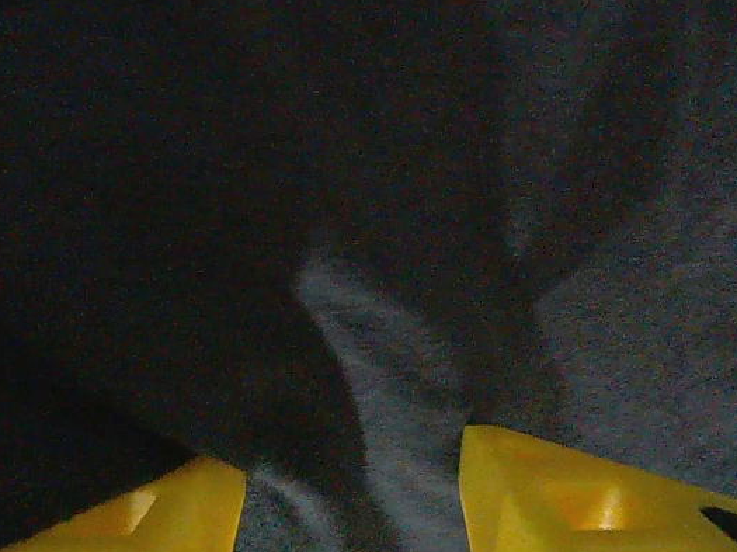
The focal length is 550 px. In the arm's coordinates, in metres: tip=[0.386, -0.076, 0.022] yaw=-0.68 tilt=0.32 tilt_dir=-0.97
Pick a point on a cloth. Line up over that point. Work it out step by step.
Cloth: at (381, 371)
Where the gripper would land: (342, 439)
Gap right in the image ~ 0.006 m
Gap up in the image ~ 0.014 m
Image right, in the arm's axes = (cos(yaw), sin(yaw)) = (cos(-0.68), sin(-0.68)) = (0.778, -0.629)
Image up, in the arm's axes = (-sin(yaw), cos(yaw)) = (0.629, 0.778)
Move = gap right * image right + gap up * image up = 0.006 * (0.778, -0.629) + 0.014 * (0.629, 0.778) = (0.013, 0.007) m
New position = tip + move = (0.386, -0.076) + (0.013, 0.007) = (0.399, -0.069) m
Distance to move = sqrt(0.013**2 + 0.007**2) = 0.015 m
Lined up to begin with (within 0.02 m)? 0.015 < 0.02, so yes
